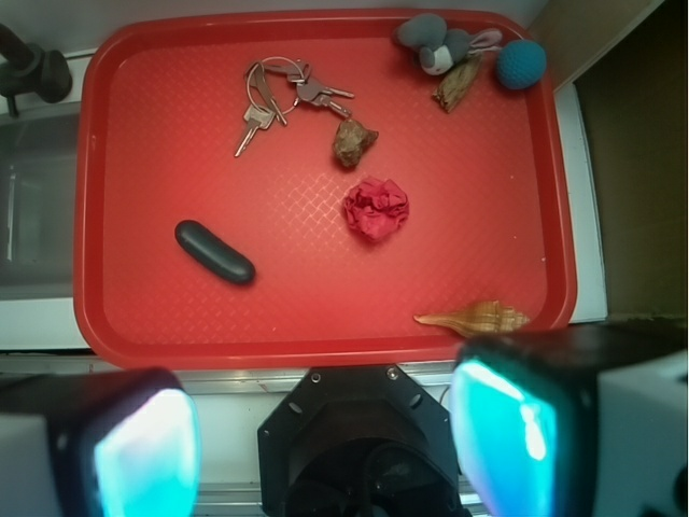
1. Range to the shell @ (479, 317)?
about 26.2 cm
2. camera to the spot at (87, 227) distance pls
about 27.8 cm
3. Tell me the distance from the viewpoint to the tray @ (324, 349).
about 27.4 cm
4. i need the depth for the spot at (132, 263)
about 28.8 cm
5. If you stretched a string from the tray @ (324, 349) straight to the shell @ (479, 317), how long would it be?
about 11.9 cm
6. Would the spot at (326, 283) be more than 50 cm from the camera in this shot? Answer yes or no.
no
